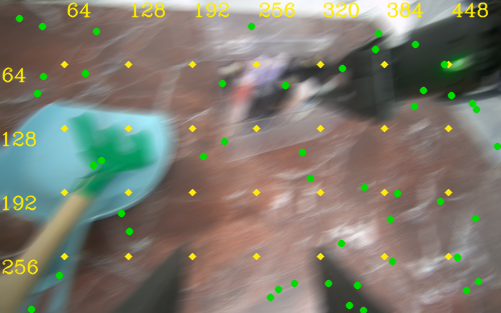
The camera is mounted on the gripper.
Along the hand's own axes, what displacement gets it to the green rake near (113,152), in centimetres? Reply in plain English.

15.2 cm to the left, 0.2 cm up and 11.5 cm forward to get there.

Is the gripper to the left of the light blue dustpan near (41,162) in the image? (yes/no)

no

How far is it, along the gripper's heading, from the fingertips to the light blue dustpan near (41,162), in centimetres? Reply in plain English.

Still 10.2 cm.

